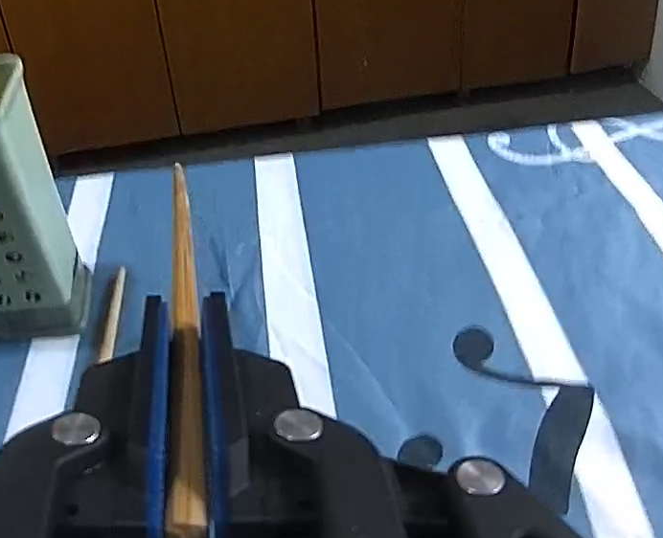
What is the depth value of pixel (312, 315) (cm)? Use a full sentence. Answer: In camera coordinates, pixel (312, 315) has a depth of 32.1cm.
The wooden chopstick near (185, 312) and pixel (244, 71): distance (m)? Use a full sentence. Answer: distance from the wooden chopstick near (185, 312) to pixel (244, 71) is roughly 1.411m
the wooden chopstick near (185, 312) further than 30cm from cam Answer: Nope.
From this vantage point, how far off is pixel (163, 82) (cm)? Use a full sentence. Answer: Pixel (163, 82) lies at roughly 139.1cm from the camera.
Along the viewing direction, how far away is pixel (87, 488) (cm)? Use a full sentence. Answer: Pixel (87, 488) sits 6.9cm from the camera.
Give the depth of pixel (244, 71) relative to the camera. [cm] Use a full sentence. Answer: The estimated depth of pixel (244, 71) from the camera is 142.8cm.
